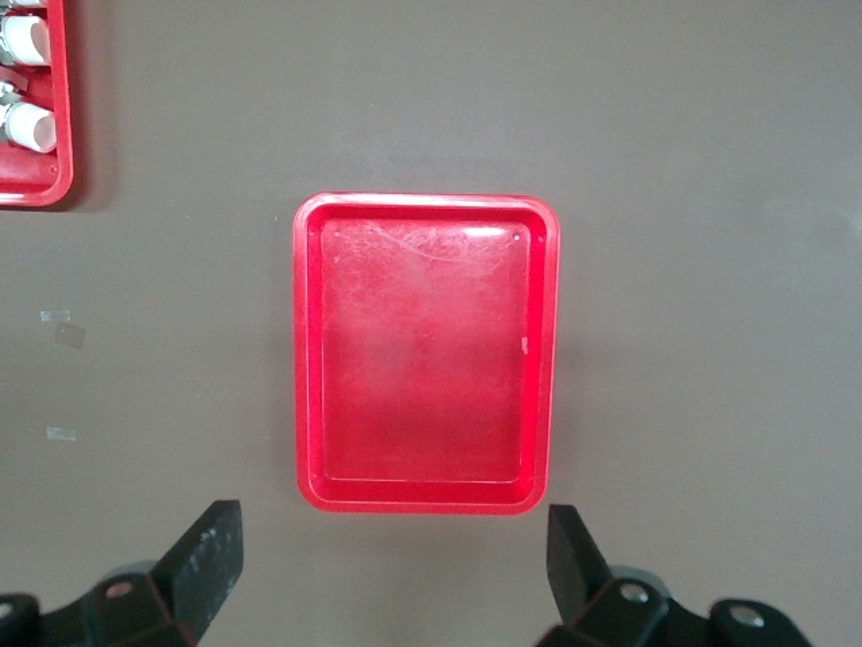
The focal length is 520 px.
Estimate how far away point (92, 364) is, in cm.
56.4
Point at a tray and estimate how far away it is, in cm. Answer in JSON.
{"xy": [426, 293], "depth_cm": 55.2}
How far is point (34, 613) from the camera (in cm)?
10.6
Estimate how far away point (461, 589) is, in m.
0.60
